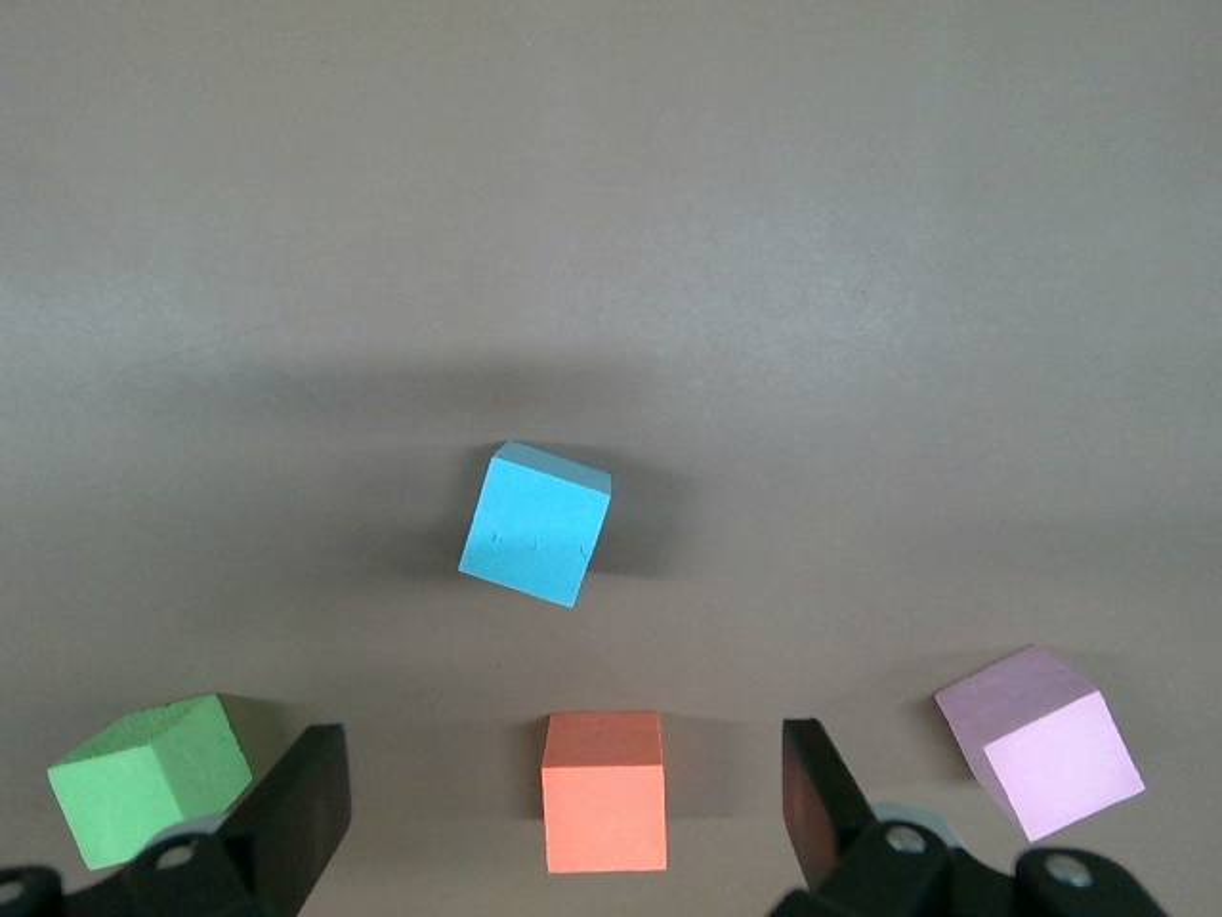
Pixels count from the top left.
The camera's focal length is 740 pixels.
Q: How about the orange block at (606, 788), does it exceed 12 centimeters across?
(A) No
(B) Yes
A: (A) No
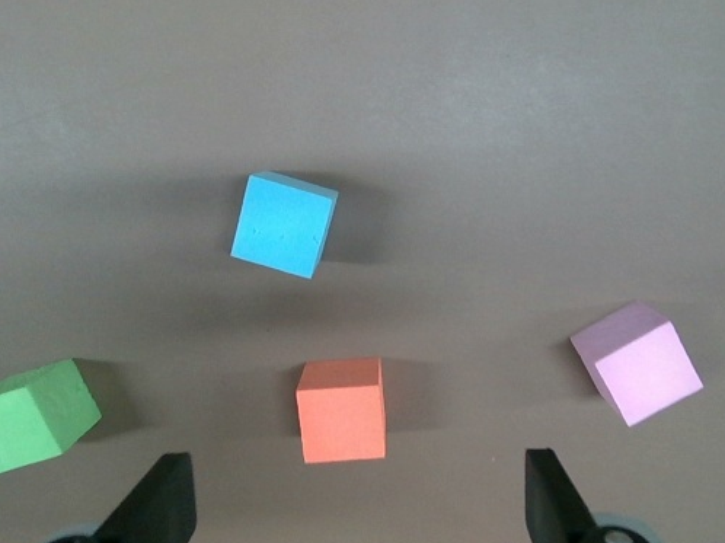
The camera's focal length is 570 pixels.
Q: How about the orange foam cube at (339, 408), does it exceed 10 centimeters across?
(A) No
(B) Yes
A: (A) No
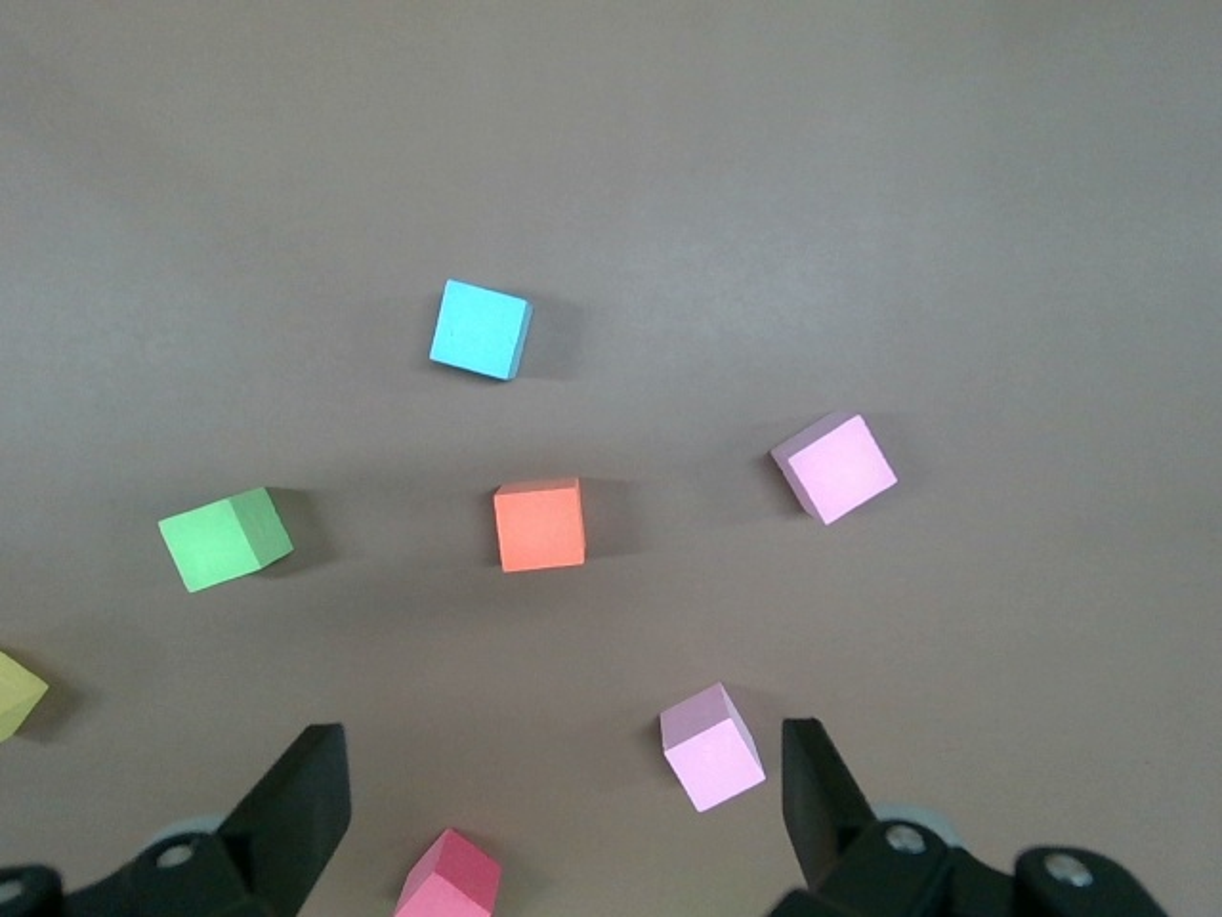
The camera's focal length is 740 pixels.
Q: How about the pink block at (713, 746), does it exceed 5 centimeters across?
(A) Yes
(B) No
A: (A) Yes
